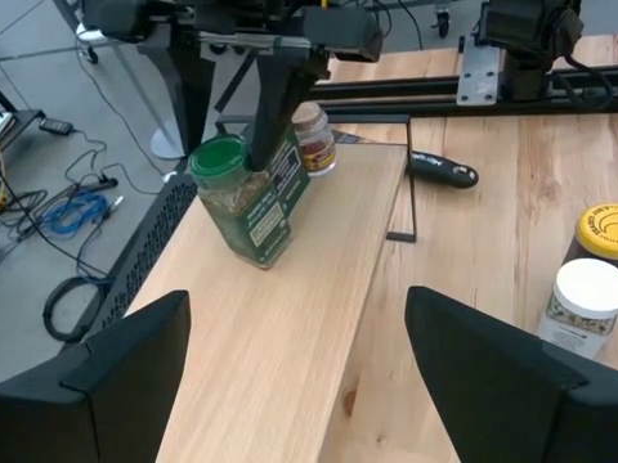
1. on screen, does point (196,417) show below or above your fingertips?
Below.
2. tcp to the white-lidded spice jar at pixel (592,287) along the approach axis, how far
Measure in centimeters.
17.5cm.
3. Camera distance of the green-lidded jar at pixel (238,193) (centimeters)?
29.3cm.
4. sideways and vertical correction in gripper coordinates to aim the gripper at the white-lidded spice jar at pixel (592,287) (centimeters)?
Right: 22.8cm, then down: 8.3cm.
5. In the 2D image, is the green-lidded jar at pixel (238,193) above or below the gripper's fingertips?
Above.
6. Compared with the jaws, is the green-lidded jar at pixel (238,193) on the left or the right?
Left.
